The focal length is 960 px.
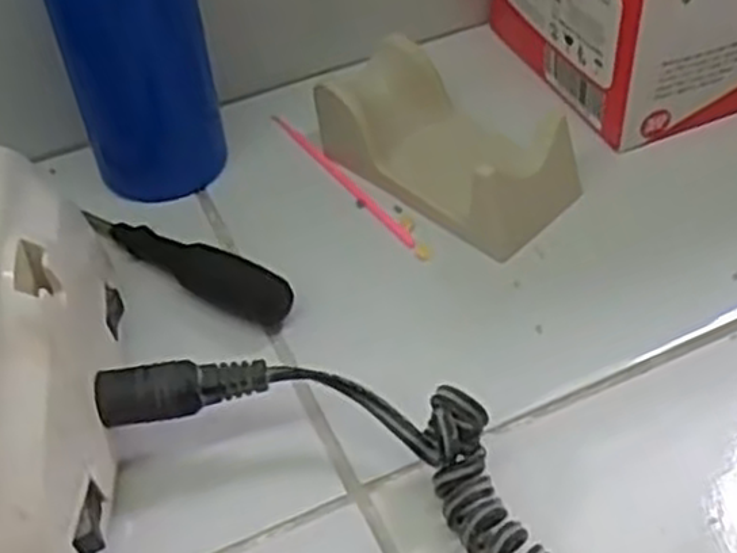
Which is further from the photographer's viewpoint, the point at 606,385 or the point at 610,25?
the point at 610,25

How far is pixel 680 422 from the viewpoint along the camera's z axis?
0.28 meters

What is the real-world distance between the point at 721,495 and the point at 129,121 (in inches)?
9.02

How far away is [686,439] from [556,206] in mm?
98

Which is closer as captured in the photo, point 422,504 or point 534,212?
point 422,504

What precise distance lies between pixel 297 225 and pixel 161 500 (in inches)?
4.65

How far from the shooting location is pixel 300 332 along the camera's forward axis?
0.32 meters

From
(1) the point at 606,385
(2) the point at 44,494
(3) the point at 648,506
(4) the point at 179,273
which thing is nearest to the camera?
(2) the point at 44,494

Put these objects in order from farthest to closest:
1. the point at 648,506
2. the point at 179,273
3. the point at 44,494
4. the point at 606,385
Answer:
the point at 179,273 > the point at 606,385 > the point at 648,506 > the point at 44,494

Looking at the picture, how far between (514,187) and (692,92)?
87 mm

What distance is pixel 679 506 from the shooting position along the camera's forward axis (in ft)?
0.86

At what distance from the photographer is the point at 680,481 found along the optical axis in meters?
0.27

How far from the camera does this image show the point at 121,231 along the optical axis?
342mm

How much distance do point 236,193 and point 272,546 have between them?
0.15 metres

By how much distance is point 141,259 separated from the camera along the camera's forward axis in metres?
0.33

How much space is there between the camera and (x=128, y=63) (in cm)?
32.9

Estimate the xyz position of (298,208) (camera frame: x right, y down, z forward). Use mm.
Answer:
(-26, -26, 358)

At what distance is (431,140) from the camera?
1.202ft

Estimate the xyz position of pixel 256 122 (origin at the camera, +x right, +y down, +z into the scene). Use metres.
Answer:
(-0.045, -0.062, 0.389)

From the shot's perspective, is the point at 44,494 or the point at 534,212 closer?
the point at 44,494

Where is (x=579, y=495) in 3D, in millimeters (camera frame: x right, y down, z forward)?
(58, 60, 264)

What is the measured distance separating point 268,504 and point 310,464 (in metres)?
0.02

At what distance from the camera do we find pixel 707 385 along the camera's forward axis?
11.50 inches
